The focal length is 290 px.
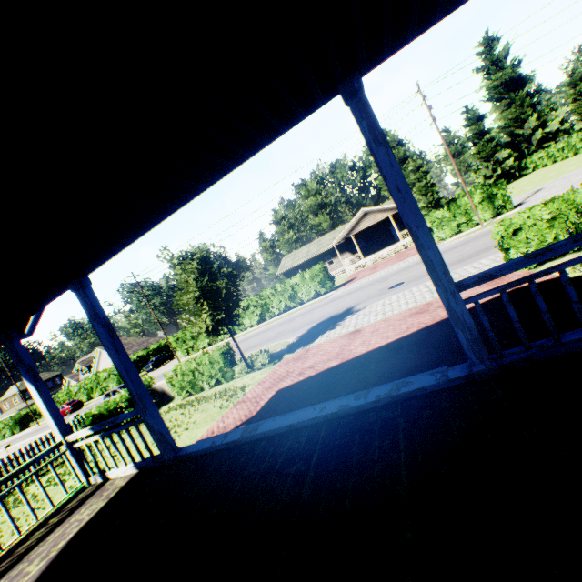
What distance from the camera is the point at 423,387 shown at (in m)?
3.45

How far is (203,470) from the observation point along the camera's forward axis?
4230 mm

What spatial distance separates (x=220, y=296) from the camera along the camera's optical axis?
12.9 metres

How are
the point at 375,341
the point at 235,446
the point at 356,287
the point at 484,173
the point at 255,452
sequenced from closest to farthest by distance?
the point at 255,452, the point at 235,446, the point at 375,341, the point at 356,287, the point at 484,173

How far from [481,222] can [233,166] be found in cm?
2444

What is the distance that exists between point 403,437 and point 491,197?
27361 mm

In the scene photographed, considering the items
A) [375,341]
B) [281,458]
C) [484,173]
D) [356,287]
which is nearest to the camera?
[281,458]

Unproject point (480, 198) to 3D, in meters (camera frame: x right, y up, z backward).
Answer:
(15.67, 7.63, -24.05)

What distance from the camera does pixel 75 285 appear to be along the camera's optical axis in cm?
480

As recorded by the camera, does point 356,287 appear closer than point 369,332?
No

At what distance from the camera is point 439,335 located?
24.1 feet

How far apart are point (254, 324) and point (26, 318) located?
27298 mm

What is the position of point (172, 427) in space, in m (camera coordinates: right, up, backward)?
(-3.97, -4.58, -9.74)

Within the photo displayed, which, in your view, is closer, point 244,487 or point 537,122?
point 244,487

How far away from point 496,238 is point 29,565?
530 inches

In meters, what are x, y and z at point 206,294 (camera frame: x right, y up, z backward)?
(-3.66, -0.14, -12.66)

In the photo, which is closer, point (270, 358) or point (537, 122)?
point (270, 358)

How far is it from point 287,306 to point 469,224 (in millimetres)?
18307

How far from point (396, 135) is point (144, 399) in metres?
83.1

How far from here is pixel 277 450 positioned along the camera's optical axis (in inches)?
149

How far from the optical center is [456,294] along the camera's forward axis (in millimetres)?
3096

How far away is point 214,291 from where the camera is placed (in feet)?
42.7

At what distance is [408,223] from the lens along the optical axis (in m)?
3.10
